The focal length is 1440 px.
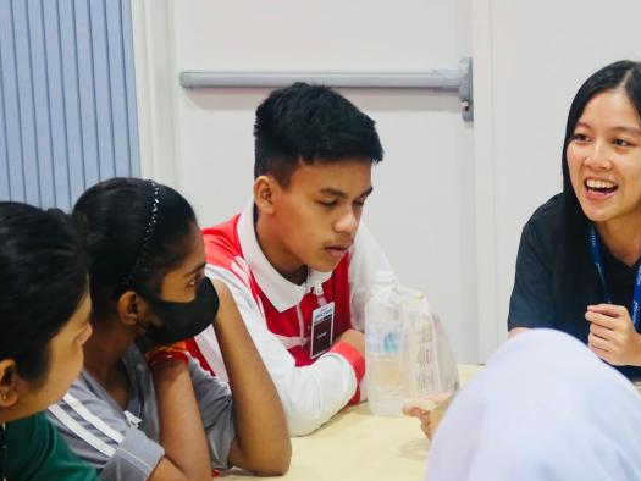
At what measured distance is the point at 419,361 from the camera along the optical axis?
2.42 m

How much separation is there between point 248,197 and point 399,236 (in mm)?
485

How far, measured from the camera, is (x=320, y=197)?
2525 mm

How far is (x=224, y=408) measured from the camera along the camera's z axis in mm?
2237

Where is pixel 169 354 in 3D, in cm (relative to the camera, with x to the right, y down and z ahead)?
(-23, 17, 217)

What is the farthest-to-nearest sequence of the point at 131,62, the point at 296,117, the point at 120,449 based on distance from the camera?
1. the point at 131,62
2. the point at 296,117
3. the point at 120,449

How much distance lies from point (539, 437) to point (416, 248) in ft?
11.1

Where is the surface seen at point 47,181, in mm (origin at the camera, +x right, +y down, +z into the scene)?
(-883, -190, 4733)

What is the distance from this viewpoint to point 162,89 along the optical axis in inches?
177

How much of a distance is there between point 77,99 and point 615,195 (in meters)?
2.39

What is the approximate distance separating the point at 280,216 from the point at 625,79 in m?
0.72

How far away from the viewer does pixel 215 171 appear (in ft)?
14.7

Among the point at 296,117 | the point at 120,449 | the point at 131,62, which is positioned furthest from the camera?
the point at 131,62

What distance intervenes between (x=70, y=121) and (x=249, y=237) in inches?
87.5

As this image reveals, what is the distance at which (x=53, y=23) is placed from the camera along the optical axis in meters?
4.62

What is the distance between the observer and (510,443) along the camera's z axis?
90cm

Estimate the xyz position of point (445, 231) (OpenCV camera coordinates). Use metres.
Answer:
(0.37, -0.03, 4.24)

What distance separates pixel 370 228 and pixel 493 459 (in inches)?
135

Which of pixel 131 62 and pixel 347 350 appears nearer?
pixel 347 350

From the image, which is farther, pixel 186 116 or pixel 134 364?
pixel 186 116

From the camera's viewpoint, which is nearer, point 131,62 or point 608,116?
point 608,116

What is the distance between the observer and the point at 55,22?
15.1 ft

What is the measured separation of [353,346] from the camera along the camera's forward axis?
2.59 metres
